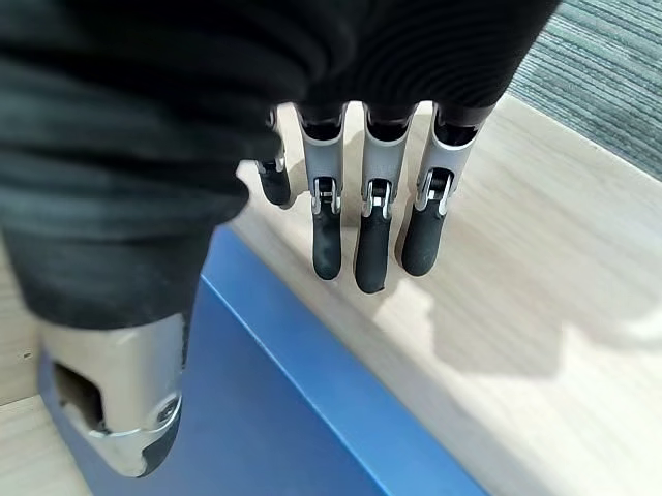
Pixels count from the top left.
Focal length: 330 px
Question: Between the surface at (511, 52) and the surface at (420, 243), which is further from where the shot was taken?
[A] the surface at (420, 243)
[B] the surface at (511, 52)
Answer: [A] the surface at (420, 243)

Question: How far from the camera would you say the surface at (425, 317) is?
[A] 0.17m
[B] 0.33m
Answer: [A] 0.17m

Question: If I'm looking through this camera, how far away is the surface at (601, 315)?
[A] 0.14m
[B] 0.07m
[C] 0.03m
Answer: [A] 0.14m

